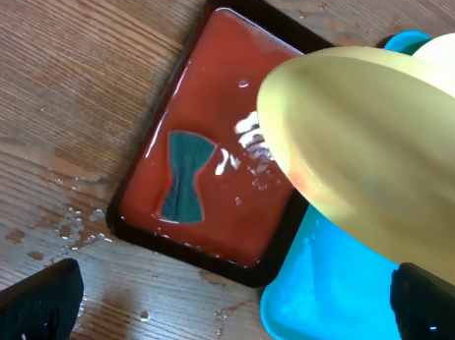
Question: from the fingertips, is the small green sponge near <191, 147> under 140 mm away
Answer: no

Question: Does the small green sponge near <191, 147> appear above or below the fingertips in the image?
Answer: above

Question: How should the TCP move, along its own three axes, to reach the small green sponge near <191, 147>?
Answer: 50 mm left, 64 mm down and 247 mm forward

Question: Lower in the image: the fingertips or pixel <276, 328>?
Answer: pixel <276, 328>

